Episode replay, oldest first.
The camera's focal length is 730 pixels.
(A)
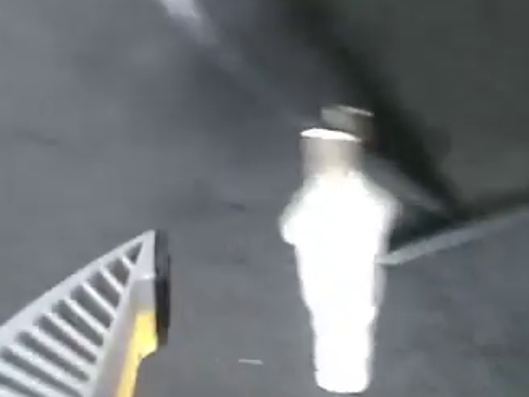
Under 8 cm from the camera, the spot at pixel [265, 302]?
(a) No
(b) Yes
a
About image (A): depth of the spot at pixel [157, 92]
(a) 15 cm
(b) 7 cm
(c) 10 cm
a
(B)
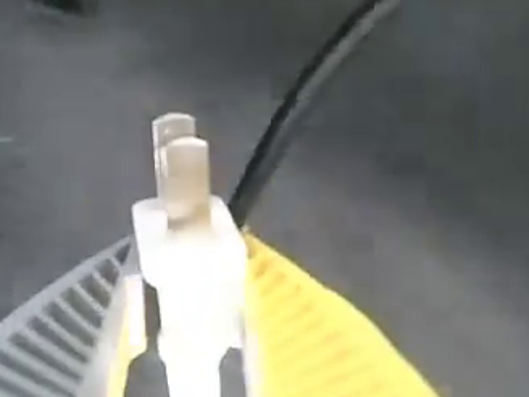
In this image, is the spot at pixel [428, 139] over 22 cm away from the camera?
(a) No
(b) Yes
a
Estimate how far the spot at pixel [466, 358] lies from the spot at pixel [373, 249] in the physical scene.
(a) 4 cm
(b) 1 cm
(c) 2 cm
a
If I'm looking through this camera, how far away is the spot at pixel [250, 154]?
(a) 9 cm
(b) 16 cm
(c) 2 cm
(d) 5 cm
b
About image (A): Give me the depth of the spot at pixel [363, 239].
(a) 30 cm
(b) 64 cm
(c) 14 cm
c
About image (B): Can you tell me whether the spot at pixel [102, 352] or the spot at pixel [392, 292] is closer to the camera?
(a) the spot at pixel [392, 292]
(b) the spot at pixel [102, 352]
b
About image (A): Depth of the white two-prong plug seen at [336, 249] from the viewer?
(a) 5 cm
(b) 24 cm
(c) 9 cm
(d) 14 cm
d
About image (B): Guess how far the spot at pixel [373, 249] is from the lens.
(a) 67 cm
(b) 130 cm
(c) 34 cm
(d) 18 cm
d
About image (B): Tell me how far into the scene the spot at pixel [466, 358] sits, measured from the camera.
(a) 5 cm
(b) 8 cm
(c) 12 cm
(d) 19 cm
d
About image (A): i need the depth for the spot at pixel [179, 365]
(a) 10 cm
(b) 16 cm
b
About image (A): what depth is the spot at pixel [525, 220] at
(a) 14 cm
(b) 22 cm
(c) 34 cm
a
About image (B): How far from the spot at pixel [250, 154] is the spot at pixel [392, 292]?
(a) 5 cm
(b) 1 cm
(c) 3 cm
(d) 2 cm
a
